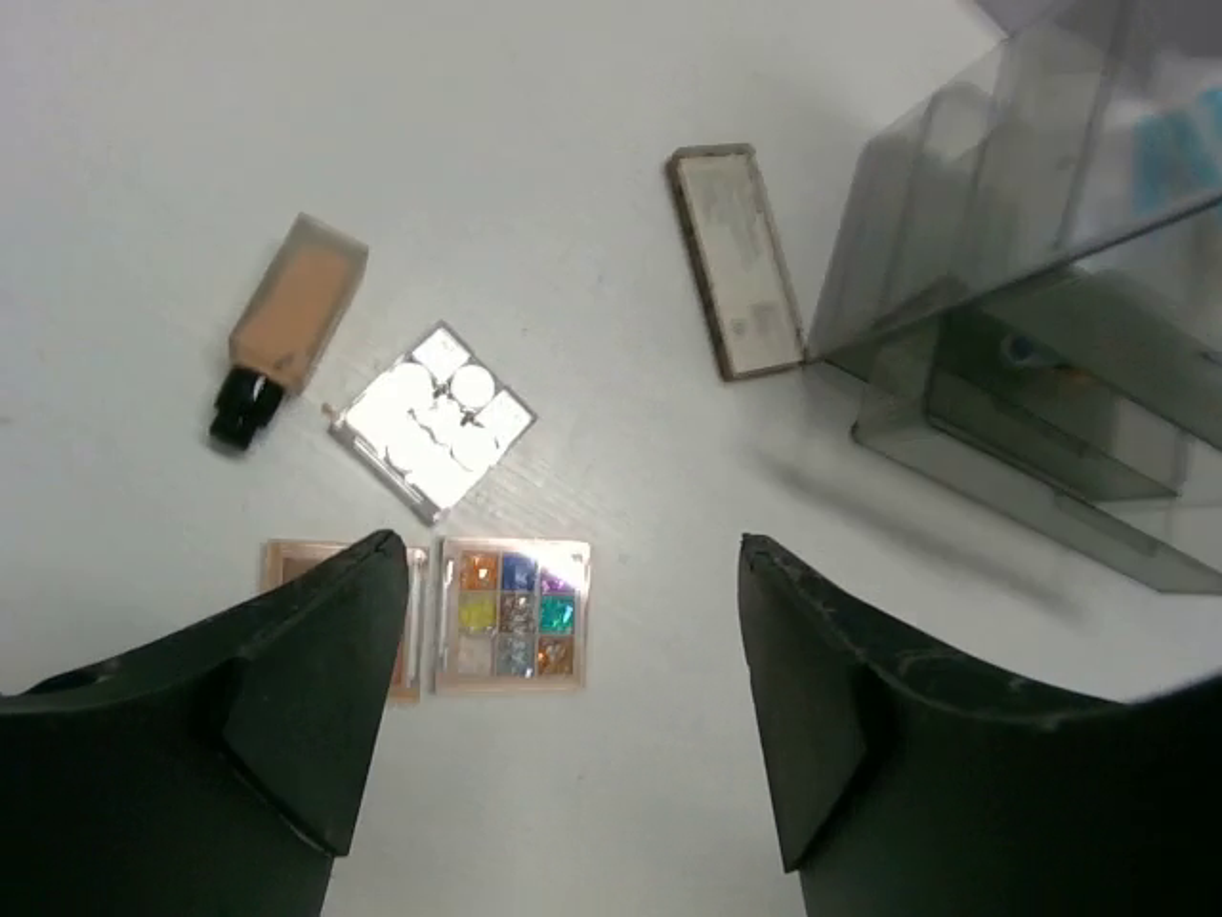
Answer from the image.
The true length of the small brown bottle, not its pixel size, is 100 millimeters.
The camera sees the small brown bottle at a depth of 308 millimeters.
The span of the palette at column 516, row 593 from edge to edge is 71 millimeters.
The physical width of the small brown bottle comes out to 33 millimeters.
